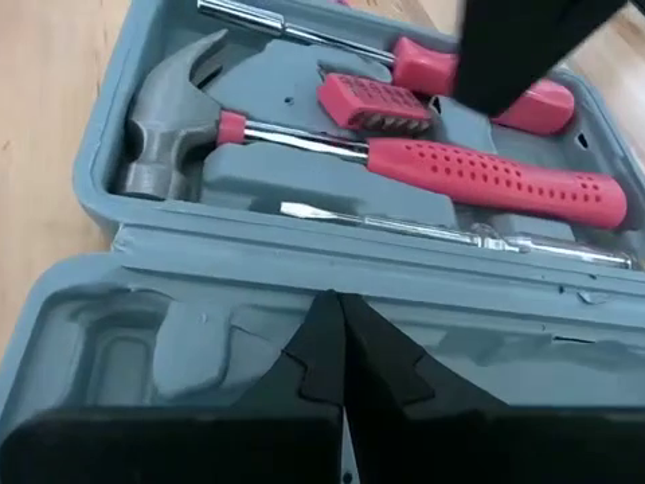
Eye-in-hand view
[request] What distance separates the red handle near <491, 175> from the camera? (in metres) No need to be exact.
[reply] 0.15
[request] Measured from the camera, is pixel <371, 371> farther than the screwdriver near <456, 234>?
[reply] nope
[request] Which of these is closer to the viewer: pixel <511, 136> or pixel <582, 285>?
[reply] pixel <582, 285>
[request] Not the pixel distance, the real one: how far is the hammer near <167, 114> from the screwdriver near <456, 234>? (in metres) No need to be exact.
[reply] 0.09
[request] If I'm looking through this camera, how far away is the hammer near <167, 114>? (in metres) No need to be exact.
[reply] 0.12
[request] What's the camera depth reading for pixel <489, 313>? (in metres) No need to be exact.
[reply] 0.12
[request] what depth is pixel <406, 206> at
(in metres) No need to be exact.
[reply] 0.14
